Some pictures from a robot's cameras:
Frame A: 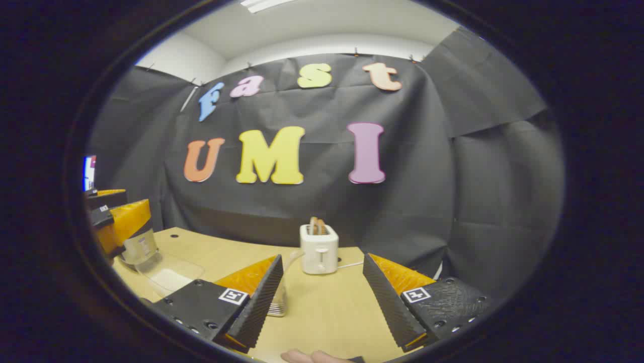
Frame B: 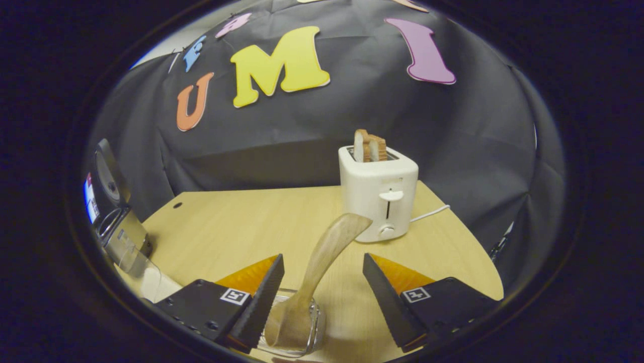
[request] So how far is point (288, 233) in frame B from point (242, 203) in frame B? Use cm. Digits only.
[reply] 25.0
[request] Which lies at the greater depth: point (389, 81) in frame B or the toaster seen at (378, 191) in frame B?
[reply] point (389, 81) in frame B
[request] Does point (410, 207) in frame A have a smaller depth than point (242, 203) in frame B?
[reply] No.
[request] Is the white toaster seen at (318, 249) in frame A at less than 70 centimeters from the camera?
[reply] Yes.
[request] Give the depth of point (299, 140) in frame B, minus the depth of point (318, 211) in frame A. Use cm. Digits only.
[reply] -26.9
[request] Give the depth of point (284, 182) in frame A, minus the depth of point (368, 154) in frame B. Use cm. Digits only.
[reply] 44.5
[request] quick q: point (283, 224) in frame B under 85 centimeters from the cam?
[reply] Yes.
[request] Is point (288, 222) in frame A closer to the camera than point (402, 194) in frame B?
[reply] No.
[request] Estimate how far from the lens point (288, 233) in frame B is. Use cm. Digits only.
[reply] 35.1
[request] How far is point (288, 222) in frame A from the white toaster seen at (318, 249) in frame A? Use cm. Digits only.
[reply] 30.5
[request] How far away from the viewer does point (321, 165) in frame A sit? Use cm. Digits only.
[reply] 73.7
